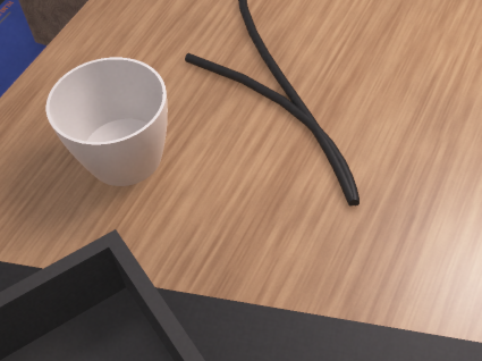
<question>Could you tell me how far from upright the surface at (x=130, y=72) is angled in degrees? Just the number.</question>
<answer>7</answer>
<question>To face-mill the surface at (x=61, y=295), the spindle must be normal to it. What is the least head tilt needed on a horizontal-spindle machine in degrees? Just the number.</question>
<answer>0</answer>
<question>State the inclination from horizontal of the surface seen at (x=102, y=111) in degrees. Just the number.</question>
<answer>75</answer>
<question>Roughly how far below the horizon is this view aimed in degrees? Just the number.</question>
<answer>52</answer>
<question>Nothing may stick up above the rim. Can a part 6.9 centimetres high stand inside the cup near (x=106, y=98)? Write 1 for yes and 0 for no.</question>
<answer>0</answer>
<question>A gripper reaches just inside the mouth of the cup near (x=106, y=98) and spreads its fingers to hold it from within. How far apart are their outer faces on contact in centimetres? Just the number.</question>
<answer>5.7</answer>
